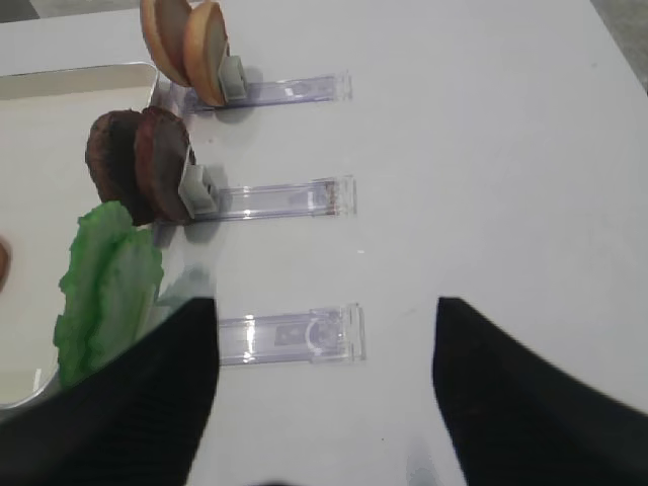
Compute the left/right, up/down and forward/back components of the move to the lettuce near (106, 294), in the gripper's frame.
Left: 11.6 cm; down: 6.3 cm; forward: 13.0 cm.

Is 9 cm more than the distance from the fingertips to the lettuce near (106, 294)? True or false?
False.

